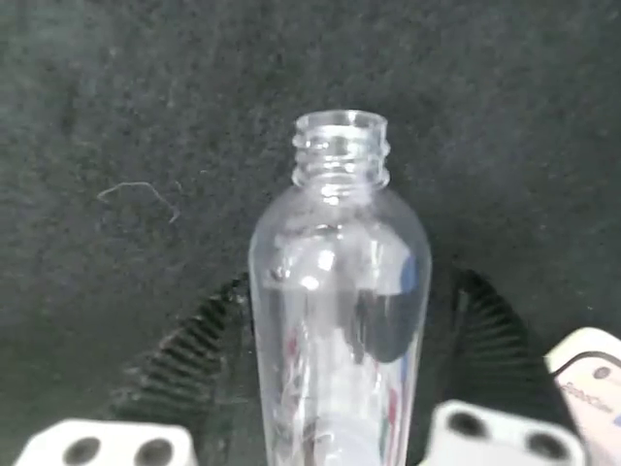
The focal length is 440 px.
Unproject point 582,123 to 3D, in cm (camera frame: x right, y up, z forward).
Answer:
(6.7, 2.8, 11.2)

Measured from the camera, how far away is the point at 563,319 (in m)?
0.137

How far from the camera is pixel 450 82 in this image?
0.353 ft

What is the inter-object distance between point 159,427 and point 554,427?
0.227 feet

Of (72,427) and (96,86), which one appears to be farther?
(96,86)

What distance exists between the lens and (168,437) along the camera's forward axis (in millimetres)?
77

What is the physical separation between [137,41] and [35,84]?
2.8 cm

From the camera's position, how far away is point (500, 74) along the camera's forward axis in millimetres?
107

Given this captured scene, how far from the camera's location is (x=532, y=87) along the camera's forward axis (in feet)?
0.356

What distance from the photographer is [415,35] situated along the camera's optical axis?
103 millimetres

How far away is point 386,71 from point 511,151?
39 mm

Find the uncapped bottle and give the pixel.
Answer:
(340, 244)

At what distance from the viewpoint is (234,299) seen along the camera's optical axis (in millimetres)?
110

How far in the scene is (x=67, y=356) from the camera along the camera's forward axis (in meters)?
0.140

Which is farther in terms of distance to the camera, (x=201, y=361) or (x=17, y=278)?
(x=17, y=278)

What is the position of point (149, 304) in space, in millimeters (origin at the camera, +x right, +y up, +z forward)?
(-51, -21, 132)

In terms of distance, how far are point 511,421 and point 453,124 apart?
7.0cm

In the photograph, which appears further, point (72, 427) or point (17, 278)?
point (17, 278)
